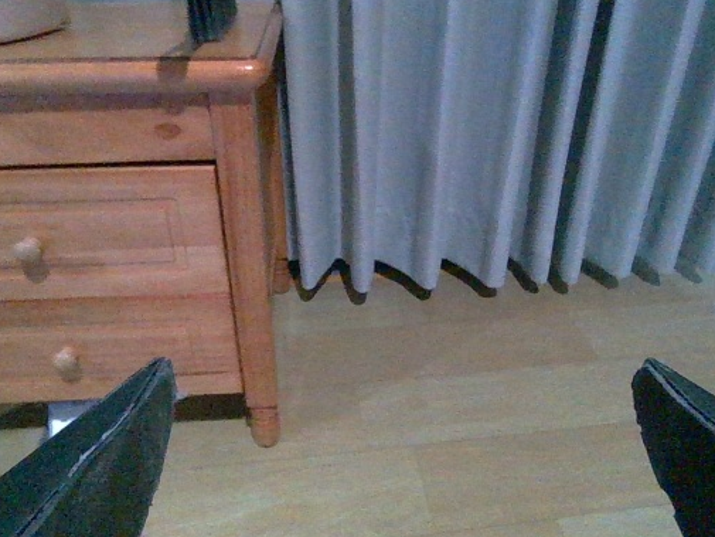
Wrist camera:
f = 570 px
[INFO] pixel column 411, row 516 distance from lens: 70.2 centimetres
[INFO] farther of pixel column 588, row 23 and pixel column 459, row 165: pixel column 459, row 165
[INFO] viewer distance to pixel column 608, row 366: 94.7 centimetres
